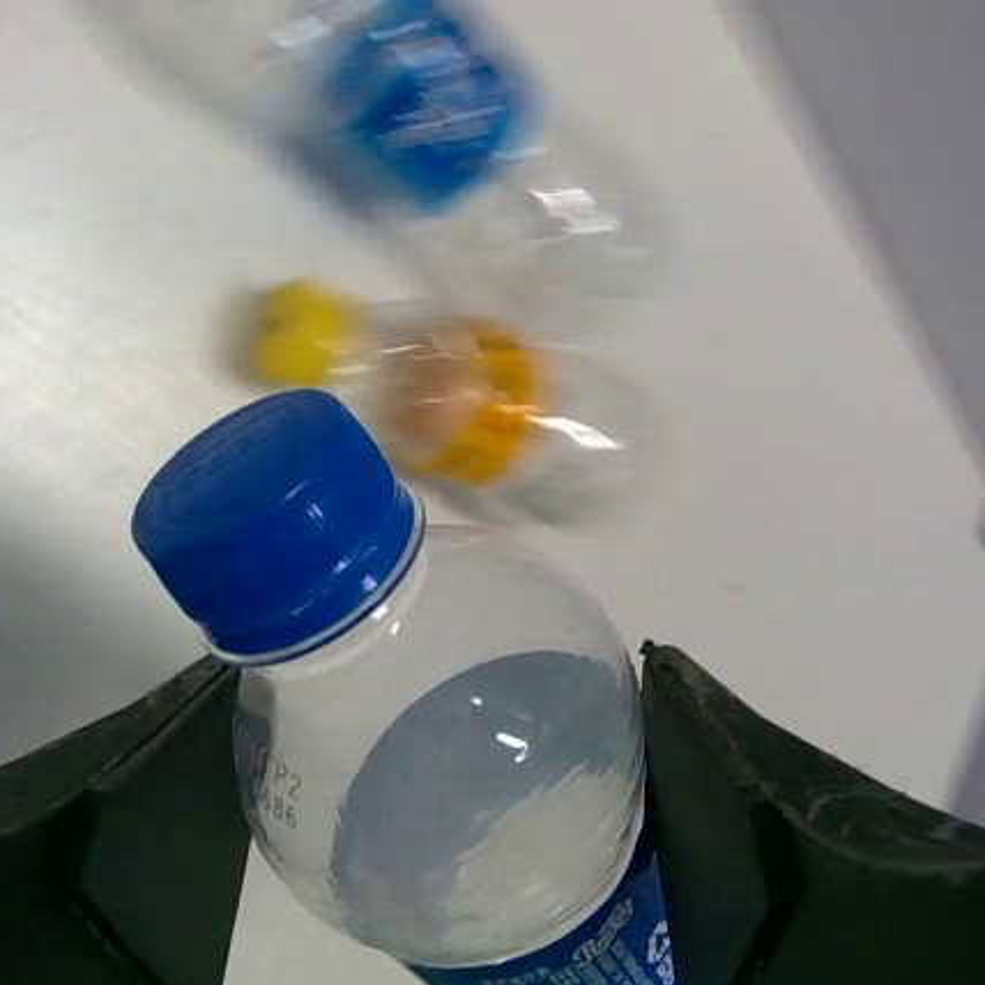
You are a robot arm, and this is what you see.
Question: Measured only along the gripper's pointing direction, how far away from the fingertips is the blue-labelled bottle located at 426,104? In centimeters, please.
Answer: 19.4cm

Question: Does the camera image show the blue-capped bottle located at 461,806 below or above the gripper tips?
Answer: below

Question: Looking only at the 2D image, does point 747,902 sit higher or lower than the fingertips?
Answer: lower

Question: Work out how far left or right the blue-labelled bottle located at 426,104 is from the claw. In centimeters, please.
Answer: left: 1.5cm

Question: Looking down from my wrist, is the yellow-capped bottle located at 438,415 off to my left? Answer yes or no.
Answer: yes

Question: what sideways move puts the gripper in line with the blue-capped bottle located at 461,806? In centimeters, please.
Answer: right: 0.2cm

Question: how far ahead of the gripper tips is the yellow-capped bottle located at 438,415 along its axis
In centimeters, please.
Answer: 13.6cm

